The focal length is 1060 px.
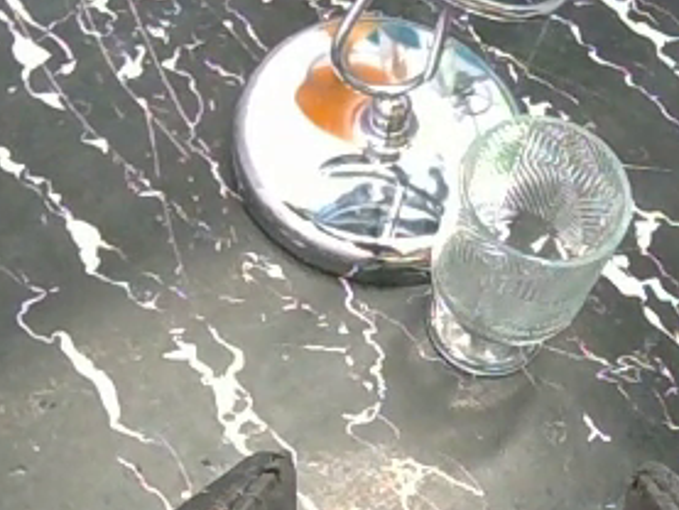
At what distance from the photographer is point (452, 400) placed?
0.473m

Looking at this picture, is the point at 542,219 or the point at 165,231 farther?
the point at 165,231

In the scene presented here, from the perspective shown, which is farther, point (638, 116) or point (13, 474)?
point (638, 116)

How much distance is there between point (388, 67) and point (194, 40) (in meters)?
0.111

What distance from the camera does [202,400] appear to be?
0.463 m

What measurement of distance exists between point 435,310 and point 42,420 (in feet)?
0.561

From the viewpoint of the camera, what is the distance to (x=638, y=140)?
1.822 ft

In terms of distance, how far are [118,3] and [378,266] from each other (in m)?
0.198

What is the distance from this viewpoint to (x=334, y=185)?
0.503 m

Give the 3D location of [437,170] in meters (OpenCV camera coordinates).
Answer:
(0.048, -0.040, 0.511)

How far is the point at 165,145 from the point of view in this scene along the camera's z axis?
527 mm

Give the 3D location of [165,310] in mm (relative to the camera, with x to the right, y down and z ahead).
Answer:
(-75, 25, 483)

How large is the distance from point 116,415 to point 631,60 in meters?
0.335

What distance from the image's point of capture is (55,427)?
1.483 ft

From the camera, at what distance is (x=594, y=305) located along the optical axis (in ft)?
1.652

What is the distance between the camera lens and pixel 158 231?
50.3 centimetres

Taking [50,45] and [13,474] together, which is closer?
[13,474]

